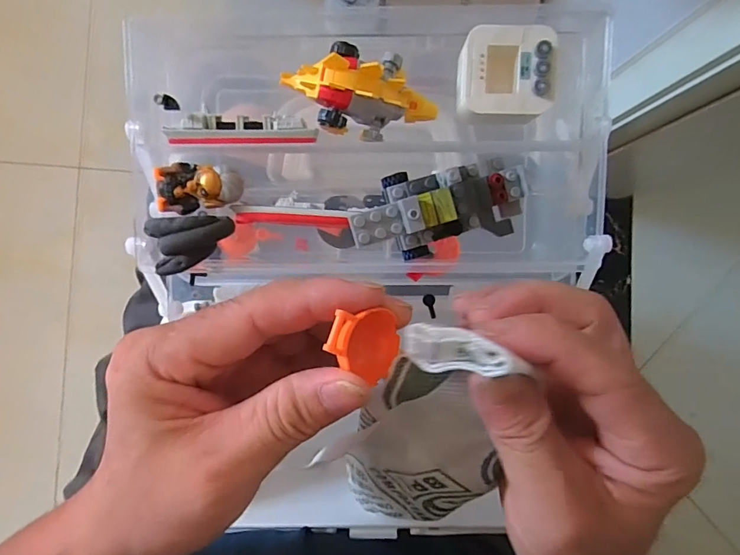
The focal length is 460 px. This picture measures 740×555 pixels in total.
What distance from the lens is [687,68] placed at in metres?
0.479

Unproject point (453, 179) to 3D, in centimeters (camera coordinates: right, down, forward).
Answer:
(3.9, -4.6, 21.5)

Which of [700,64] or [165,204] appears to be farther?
[700,64]

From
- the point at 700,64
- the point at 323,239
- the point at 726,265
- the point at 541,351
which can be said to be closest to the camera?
the point at 541,351

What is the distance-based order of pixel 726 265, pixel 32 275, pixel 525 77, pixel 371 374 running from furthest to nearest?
pixel 32 275, pixel 726 265, pixel 525 77, pixel 371 374

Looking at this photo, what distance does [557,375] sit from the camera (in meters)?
0.163

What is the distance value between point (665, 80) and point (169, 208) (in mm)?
536

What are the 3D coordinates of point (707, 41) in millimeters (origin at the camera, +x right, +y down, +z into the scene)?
(336, -236, 457)

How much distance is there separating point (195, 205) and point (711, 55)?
511mm

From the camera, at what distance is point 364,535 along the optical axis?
305 mm

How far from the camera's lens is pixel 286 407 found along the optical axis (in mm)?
172

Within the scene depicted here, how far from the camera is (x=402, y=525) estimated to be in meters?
0.309

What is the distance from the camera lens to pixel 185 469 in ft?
0.546

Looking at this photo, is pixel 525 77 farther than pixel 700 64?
No

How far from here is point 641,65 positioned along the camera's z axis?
0.534 meters

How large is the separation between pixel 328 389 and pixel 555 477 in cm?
9.0

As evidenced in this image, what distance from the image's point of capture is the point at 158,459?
16.9 cm

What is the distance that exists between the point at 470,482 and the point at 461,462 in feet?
0.060

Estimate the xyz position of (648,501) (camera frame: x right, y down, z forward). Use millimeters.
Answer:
(104, 84, 171)

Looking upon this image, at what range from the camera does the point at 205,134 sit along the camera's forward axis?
22.6cm

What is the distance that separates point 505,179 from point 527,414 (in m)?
0.115
